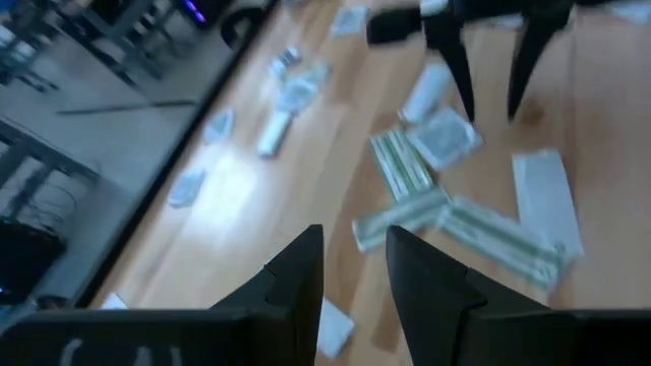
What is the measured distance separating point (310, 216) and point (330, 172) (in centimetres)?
5.4

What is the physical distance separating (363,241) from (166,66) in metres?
3.903

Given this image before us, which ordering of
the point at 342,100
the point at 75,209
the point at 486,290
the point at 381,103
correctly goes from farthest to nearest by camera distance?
the point at 75,209 → the point at 342,100 → the point at 381,103 → the point at 486,290

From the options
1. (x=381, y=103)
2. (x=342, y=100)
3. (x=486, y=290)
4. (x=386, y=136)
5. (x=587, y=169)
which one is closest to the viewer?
(x=486, y=290)

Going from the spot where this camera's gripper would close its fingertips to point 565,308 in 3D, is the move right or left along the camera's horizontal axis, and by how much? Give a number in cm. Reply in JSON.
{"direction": "right", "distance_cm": 14.1}

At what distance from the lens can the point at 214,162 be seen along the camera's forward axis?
18.87 inches

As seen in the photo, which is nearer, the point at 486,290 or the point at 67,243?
the point at 486,290

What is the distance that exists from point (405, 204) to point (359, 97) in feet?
0.561

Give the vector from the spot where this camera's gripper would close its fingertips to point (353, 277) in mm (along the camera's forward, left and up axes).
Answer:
(175, -12, -60)

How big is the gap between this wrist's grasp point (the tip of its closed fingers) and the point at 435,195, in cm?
19.8

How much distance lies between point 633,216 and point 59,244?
3.111 metres

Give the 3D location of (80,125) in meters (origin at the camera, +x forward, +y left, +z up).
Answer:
(3.673, 2.783, 0.681)

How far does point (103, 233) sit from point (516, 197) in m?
2.738

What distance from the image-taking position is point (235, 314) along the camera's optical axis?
34 mm

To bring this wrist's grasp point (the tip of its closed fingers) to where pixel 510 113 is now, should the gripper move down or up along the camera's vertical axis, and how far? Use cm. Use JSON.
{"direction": "up", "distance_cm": 8.0}

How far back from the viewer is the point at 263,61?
0.573 metres

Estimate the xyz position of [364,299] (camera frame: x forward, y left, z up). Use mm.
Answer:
(270, -30, -93)

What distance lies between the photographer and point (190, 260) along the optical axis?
39.1 centimetres

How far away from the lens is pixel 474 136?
0.990ft

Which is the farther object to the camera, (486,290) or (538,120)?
(538,120)

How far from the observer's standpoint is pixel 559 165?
0.834ft

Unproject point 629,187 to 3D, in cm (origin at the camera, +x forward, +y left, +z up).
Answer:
(22.5, -20.8, -0.1)

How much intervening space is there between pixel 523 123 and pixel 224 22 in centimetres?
59.3

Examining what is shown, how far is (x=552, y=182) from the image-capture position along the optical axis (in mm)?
250

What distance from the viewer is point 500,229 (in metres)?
0.250

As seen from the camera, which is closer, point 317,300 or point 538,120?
point 317,300

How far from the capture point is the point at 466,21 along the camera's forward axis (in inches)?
9.86
